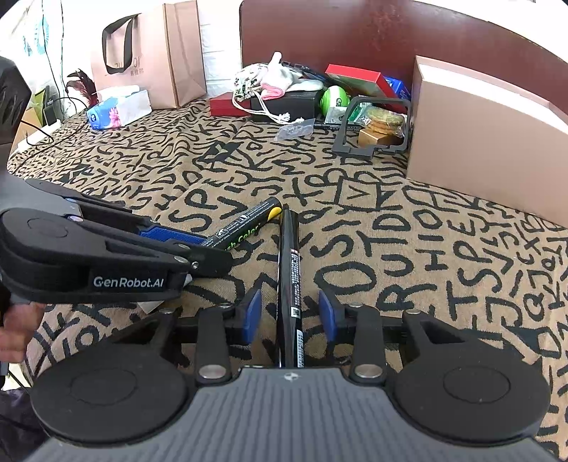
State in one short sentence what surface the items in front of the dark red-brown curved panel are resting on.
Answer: They are resting on a tan cloth with a black squiggly pattern.
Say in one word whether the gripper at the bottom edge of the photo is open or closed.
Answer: Open
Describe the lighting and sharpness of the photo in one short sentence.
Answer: The scene is brightly lit and mostly sharp, with an overexposed white background at the top.
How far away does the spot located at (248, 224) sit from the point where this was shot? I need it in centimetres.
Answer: 20.1 cm
